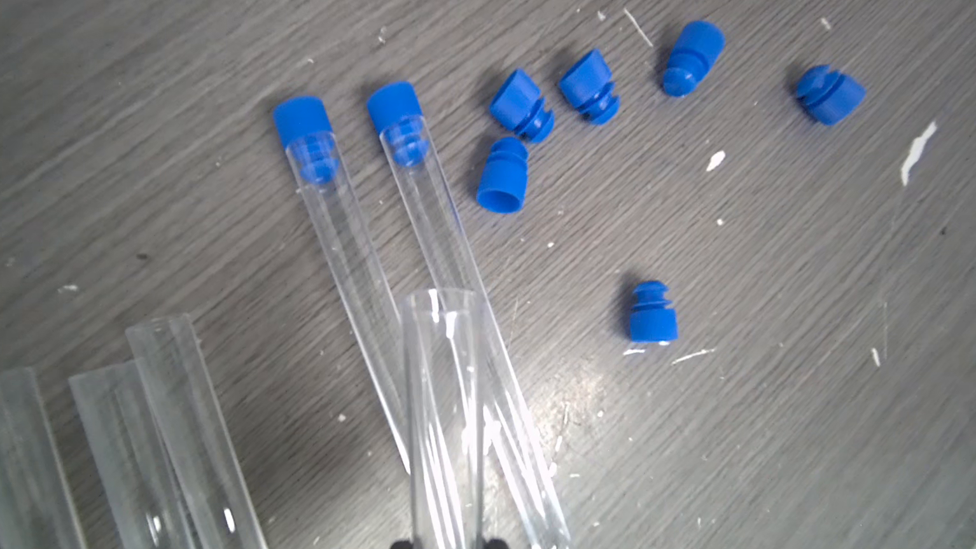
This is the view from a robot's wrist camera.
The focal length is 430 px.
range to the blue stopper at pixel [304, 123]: 0.12 m
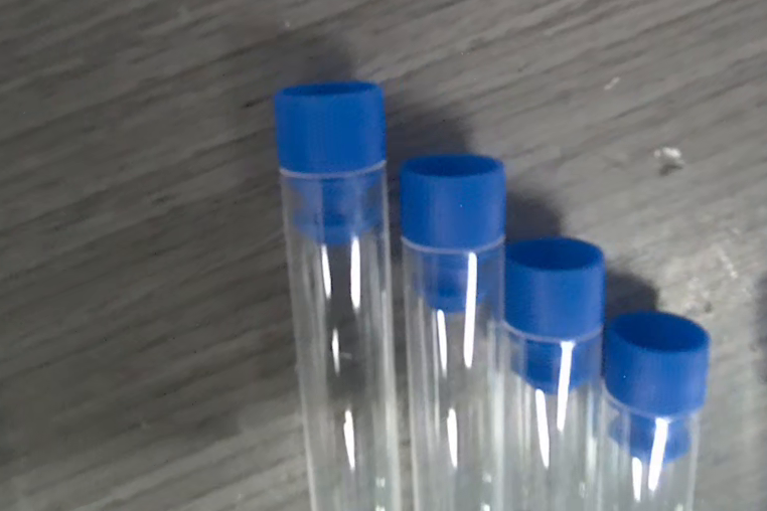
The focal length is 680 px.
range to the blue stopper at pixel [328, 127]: 0.09 m
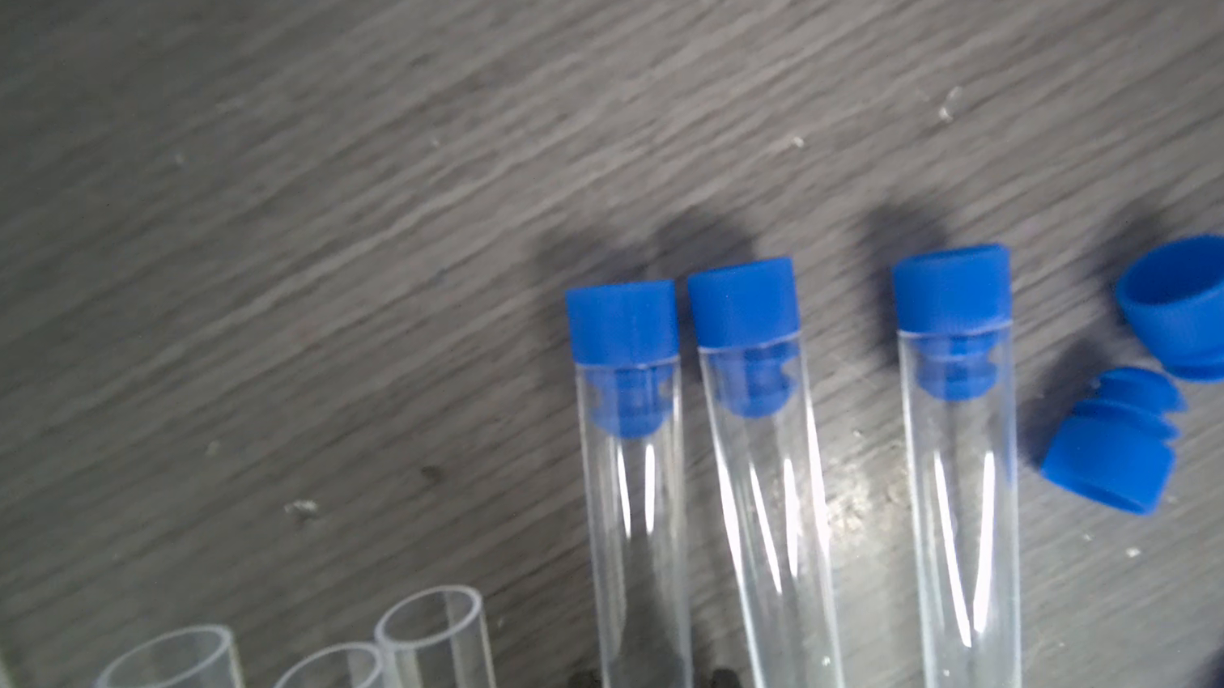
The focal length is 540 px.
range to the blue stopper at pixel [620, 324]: 0.08 m
